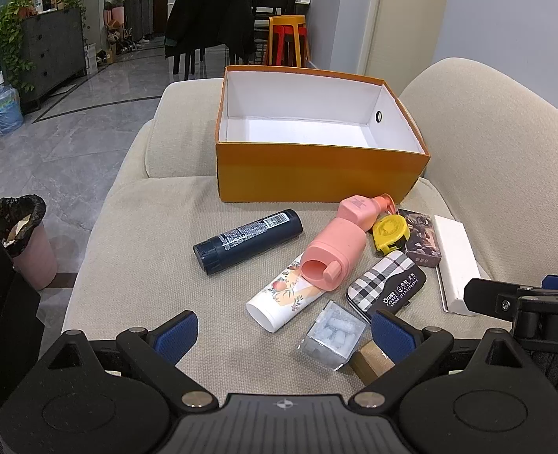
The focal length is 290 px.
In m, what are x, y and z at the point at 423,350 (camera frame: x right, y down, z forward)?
(0.045, 0.038, 0.078)

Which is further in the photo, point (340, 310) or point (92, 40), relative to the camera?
point (92, 40)

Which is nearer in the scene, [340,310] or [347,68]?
[340,310]

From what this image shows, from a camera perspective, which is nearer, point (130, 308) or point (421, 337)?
point (421, 337)

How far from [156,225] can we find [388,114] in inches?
16.92

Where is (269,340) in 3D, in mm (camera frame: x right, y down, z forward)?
(-10, 115, 285)

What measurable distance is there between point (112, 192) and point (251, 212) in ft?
0.888

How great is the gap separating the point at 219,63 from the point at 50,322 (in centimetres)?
277.6

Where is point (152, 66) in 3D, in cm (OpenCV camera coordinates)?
(-138.9, -177.4, 268.8)

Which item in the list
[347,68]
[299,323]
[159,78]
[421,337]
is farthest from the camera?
[159,78]

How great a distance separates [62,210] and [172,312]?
3.432 ft

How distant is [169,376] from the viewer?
6.7cm

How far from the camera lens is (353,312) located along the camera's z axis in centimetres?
31.1

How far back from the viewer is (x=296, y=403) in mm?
58

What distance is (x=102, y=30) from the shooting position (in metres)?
3.099

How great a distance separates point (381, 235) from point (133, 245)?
32.8 cm

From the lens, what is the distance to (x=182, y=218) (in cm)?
39.9

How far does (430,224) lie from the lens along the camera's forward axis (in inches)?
15.61

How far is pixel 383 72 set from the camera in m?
1.814

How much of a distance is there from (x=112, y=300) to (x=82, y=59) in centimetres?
370.6

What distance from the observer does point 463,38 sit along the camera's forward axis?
26.37 inches

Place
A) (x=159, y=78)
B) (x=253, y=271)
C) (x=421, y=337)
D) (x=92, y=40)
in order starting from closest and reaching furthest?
(x=421, y=337)
(x=253, y=271)
(x=159, y=78)
(x=92, y=40)

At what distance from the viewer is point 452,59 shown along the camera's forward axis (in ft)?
1.854
